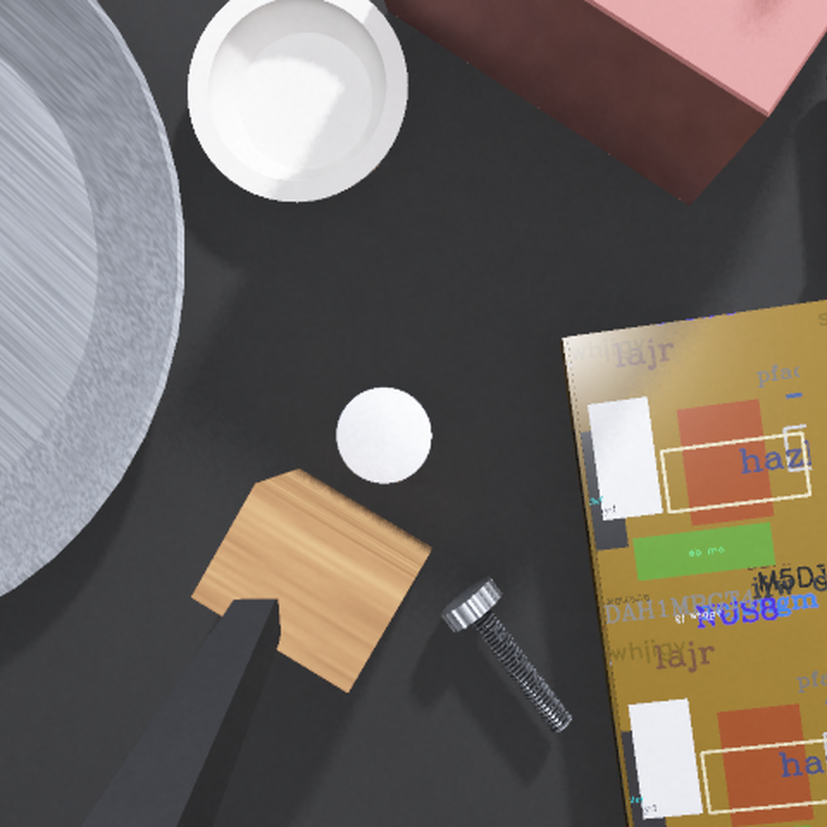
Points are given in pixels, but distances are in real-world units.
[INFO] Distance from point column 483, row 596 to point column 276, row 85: 129 mm
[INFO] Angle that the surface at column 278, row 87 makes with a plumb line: 90 deg
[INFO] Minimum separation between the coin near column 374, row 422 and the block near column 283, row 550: 6 mm
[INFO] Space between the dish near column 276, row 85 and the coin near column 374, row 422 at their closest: 45 mm
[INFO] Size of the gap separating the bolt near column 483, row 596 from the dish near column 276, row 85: 95 mm
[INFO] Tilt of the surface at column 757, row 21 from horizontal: 0 deg
